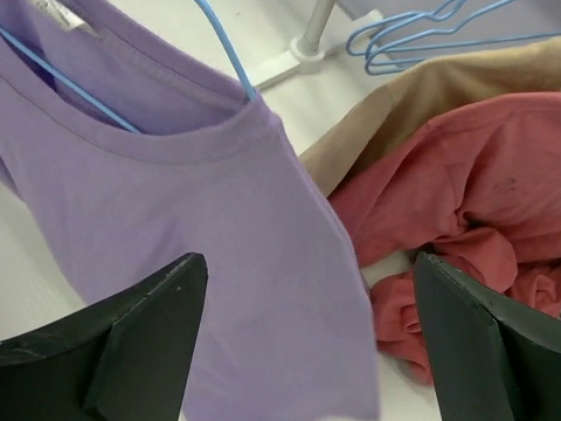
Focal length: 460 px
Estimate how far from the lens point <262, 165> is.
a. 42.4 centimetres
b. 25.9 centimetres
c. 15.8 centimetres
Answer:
b. 25.9 centimetres
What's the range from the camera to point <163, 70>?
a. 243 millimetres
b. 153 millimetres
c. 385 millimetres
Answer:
a. 243 millimetres
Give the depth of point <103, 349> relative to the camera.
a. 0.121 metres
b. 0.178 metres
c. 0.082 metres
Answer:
c. 0.082 metres
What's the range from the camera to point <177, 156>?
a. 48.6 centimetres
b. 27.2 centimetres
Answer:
b. 27.2 centimetres
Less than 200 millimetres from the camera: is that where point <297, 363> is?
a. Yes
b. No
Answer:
b. No
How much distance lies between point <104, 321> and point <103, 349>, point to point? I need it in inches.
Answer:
0.4 inches.
